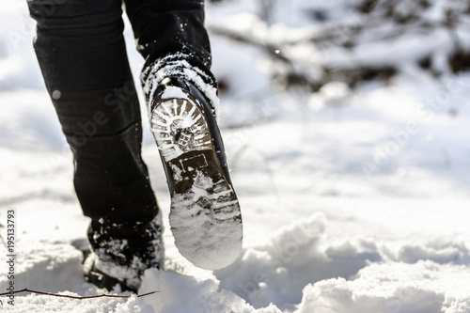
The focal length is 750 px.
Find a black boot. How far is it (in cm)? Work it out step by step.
Position in the image: (196, 175)
Edge pixels: (172, 77), (219, 267)
Apparent size = √((219 − 172)² + (267 − 77)²) = 196 px
Real size ≈ 29.0 cm
Depth = focal length × real size ÷ apparent size = 750 × 29.0 ÷ 196 = 111.0 cm
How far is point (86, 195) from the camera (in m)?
1.220
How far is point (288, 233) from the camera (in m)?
1.363
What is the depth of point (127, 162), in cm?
120.0
